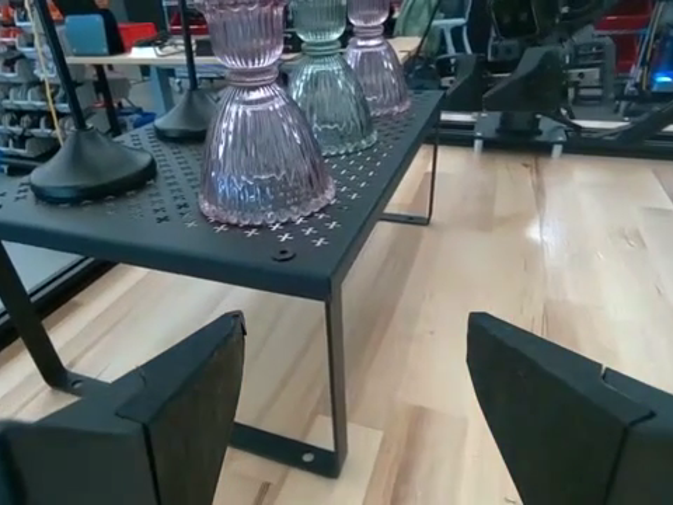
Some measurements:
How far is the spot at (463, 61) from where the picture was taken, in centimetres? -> I'd say 46.9 cm.
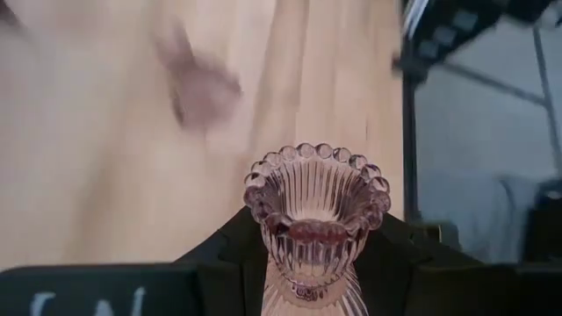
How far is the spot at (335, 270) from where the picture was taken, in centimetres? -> I'd say 8.3 cm.
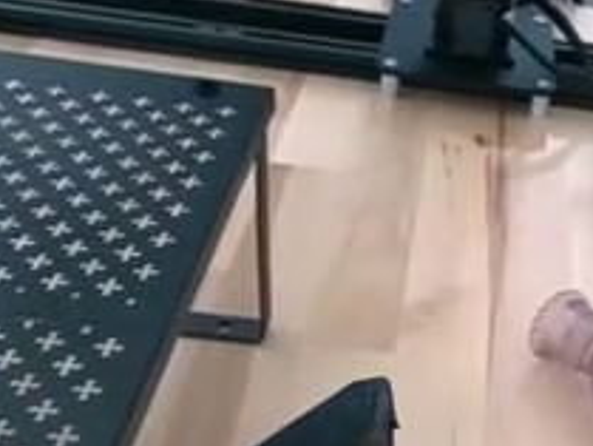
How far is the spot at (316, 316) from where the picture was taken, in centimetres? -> I'd say 47.1 cm.
